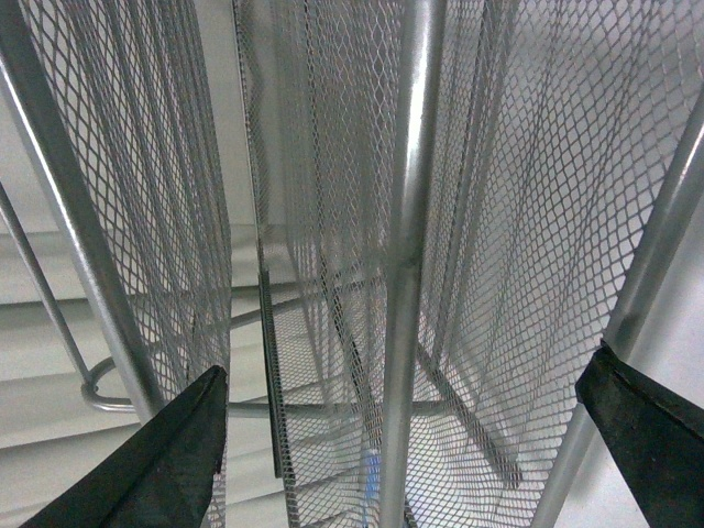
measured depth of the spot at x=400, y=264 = 8.3 cm
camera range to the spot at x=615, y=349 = 10.1 cm
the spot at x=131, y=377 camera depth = 9.5 cm
